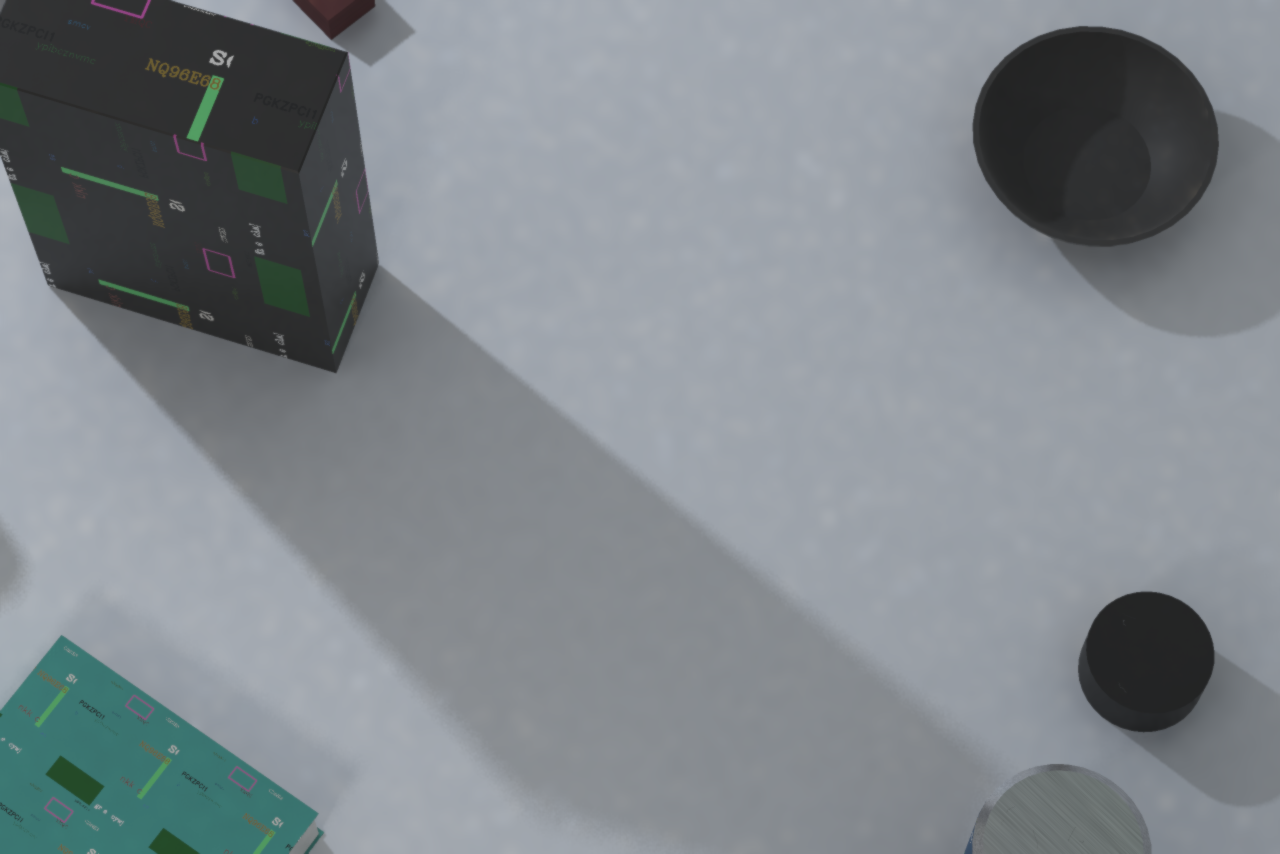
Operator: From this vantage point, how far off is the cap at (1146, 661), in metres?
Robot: 1.50 meters
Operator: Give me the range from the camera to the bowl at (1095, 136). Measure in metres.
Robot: 1.63 meters
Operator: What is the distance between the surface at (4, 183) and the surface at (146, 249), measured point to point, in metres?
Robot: 0.14 meters
